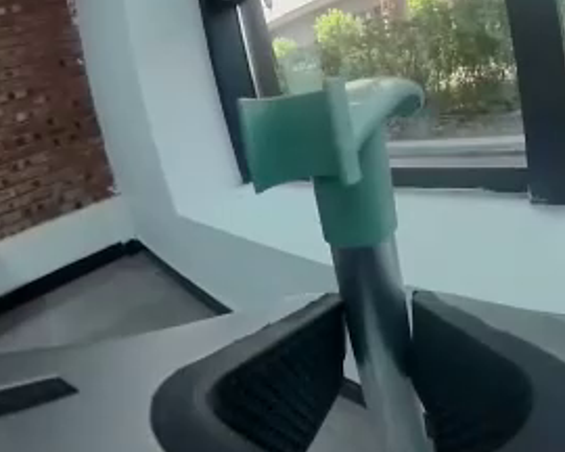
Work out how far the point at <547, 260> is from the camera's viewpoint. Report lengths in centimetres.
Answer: 30.9 cm
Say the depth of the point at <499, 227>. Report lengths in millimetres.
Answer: 411 mm
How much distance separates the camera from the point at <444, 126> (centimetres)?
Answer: 60.6 cm
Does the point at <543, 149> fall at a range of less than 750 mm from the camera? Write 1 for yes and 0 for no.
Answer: 1
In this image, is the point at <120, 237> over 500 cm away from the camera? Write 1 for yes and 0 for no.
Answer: 0
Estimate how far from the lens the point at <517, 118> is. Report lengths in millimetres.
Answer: 464 mm
